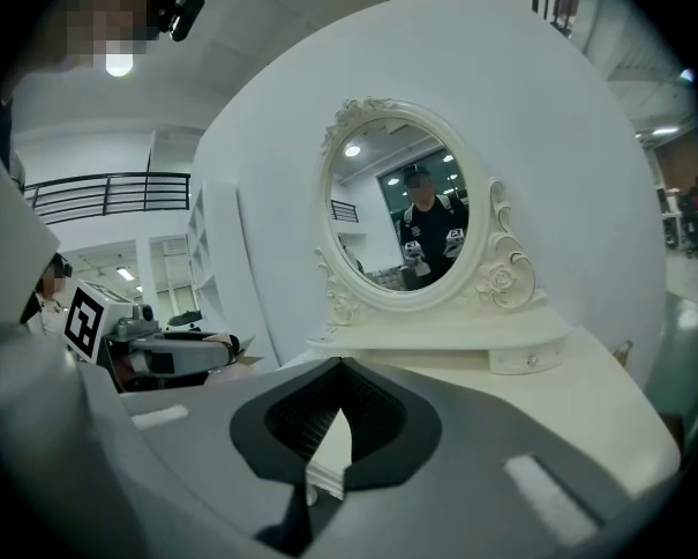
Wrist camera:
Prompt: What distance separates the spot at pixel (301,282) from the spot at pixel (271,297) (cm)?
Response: ~33.7 cm

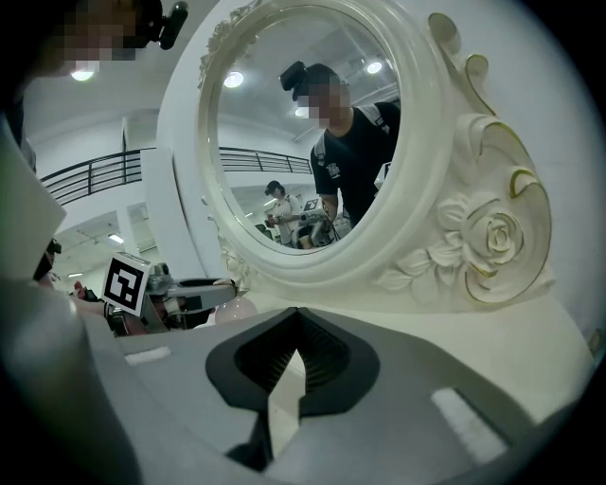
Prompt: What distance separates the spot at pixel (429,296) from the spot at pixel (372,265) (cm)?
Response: ~8.1 cm

